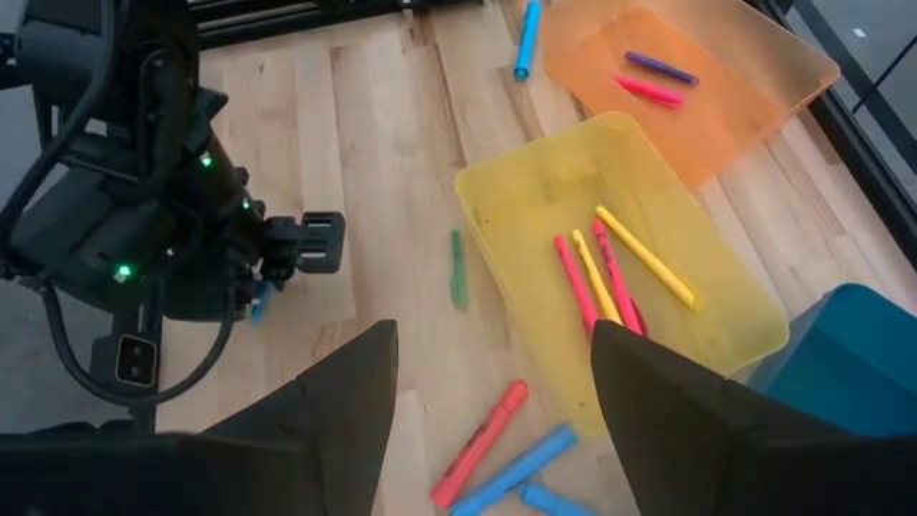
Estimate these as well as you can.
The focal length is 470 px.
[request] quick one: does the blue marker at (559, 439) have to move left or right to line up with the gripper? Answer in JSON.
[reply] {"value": "left"}
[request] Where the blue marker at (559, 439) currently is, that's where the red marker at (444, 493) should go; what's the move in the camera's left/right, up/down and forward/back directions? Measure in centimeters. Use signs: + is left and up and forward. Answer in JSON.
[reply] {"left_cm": -9.4, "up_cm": 3.9, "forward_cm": 1.2}
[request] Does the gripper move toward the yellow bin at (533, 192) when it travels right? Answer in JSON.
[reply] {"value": true}
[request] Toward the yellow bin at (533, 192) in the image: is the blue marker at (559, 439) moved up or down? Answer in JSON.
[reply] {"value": "up"}
